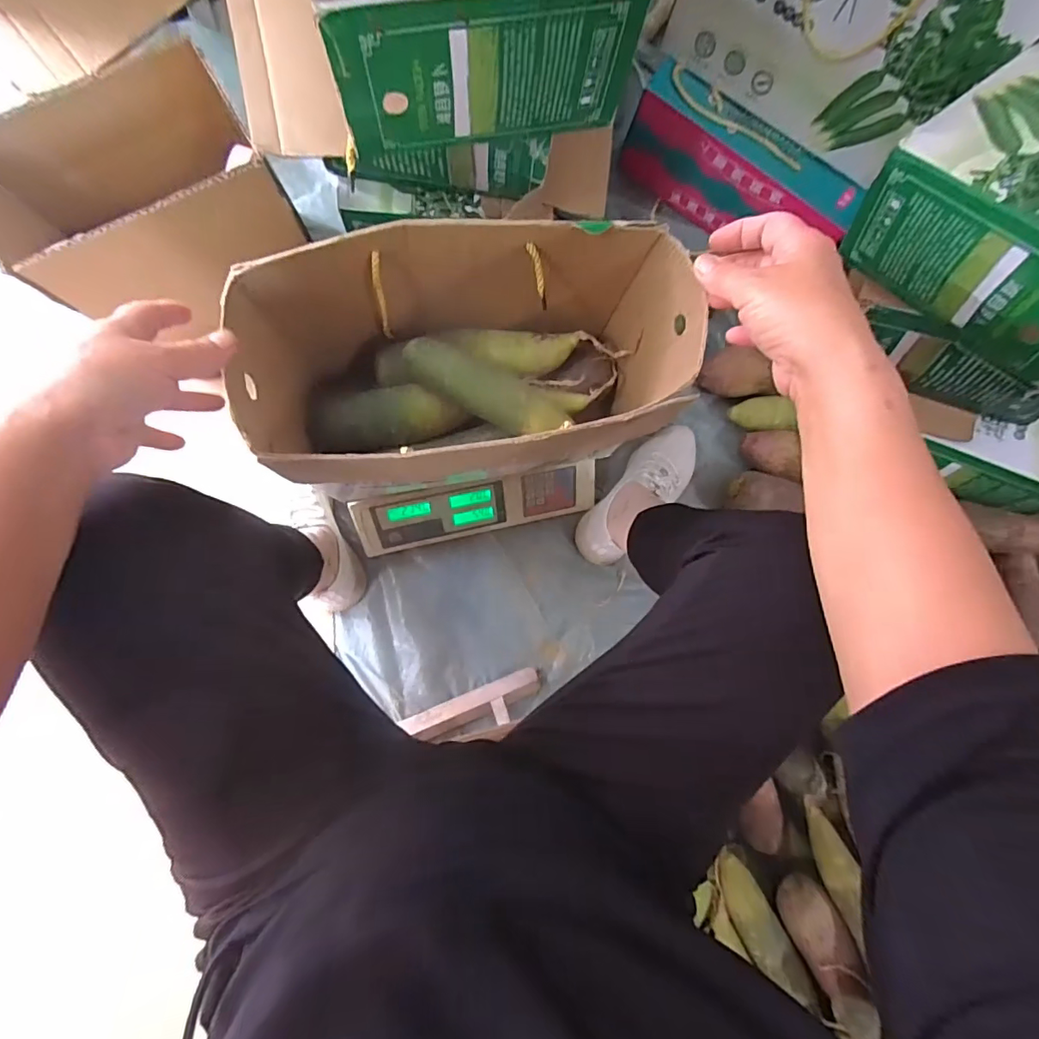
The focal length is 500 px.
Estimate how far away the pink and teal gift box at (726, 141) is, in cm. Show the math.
Edges: (636, 106), (840, 241)
Actual size ≈ 35.5 cm
Apparent size = √((840 - 636)² + (241 - 106)²) = 245 px
Distance = focal length × actual size / apparent size = 500 × 35.5 / 245 = 72.4 cm
